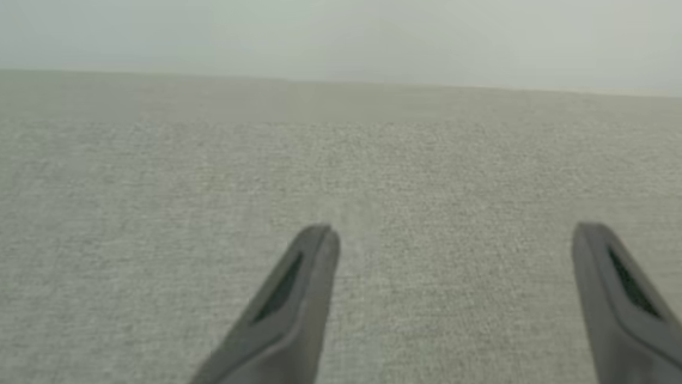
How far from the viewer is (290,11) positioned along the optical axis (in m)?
0.53

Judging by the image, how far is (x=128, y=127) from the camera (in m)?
0.28

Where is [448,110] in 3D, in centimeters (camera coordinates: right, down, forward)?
(5.9, -4.5, 31.7)

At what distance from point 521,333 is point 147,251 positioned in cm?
12.7

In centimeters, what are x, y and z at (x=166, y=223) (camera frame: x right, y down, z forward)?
(-6.1, 1.1, 22.2)

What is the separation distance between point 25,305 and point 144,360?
0.04 m

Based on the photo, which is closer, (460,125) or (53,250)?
(53,250)

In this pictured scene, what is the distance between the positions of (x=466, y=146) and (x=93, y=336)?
17.4cm

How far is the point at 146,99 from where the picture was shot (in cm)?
31.4

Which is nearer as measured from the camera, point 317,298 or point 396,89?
point 317,298

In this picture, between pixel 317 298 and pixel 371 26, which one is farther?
pixel 371 26

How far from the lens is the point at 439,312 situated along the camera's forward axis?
0.19 m

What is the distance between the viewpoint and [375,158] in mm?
264

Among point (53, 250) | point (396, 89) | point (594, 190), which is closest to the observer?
point (53, 250)

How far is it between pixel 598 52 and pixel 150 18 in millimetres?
417

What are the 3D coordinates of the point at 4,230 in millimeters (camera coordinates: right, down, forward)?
(-114, 13, 219)

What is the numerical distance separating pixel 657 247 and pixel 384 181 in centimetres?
11.3

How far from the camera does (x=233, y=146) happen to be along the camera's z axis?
271 millimetres

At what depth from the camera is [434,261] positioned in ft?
0.68

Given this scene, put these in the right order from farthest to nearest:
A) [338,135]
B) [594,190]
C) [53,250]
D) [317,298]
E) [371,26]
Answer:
[371,26]
[338,135]
[594,190]
[53,250]
[317,298]

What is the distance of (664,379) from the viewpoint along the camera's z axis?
66mm

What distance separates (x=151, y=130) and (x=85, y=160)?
0.112 ft

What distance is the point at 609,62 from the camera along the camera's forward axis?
0.56 meters
